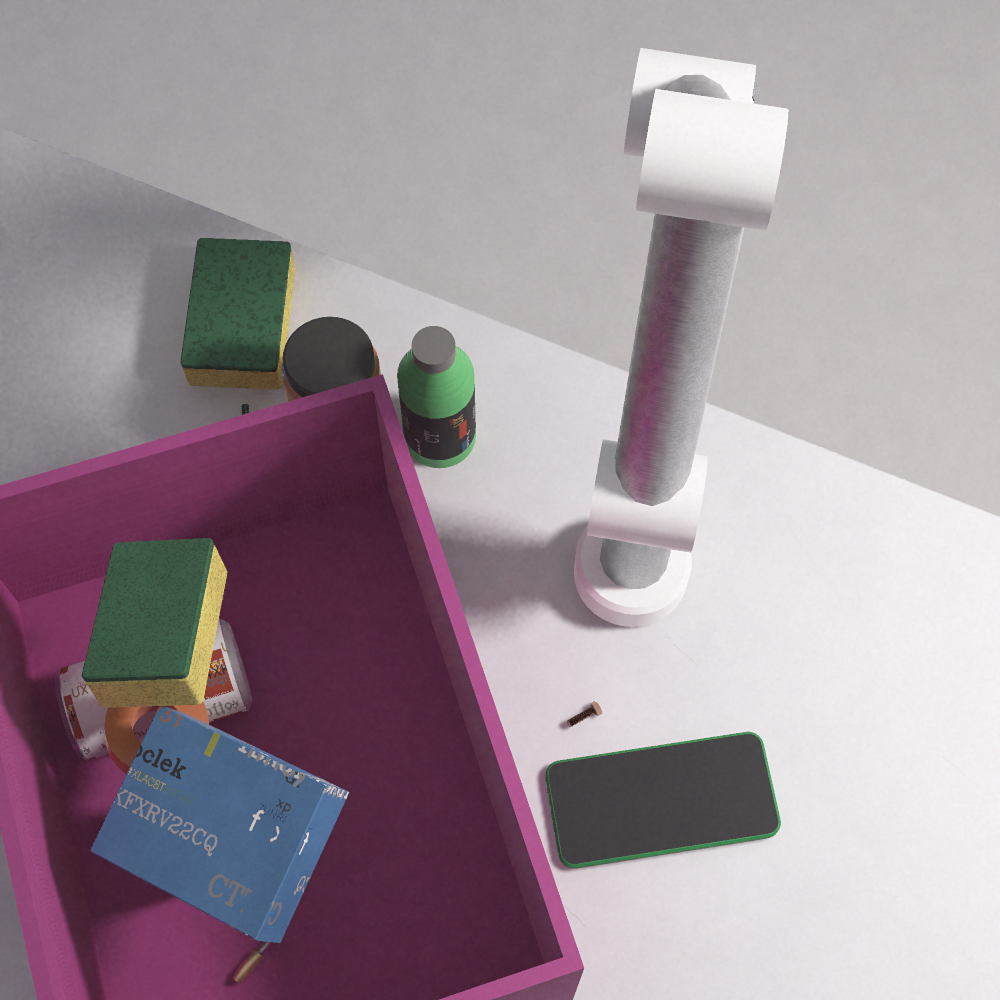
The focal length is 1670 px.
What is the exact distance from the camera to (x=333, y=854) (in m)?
1.146

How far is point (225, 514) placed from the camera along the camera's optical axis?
119.7cm

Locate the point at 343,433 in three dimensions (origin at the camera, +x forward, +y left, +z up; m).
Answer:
(1.141, 0.107, 0.045)

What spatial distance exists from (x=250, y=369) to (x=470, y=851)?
1.290 ft

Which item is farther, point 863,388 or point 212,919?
point 863,388

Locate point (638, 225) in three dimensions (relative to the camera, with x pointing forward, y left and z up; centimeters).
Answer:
(217.4, -18.0, 35.6)

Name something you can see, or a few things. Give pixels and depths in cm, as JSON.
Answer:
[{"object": "sponge", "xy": [156, 623], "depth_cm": 103.5}, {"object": "bolt", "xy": [585, 714], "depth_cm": 118.1}]

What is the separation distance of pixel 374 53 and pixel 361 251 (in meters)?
0.313

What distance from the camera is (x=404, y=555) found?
1.232 m

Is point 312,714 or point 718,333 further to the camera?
point 312,714

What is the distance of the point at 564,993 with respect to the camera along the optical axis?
41.15 inches

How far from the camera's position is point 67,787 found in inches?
45.83

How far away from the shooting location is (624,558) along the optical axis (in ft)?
3.740

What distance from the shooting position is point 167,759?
3.379 ft

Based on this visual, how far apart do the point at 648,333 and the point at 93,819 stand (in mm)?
522

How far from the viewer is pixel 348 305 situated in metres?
1.317

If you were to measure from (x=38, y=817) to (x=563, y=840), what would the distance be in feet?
1.140

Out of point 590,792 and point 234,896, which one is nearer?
point 234,896
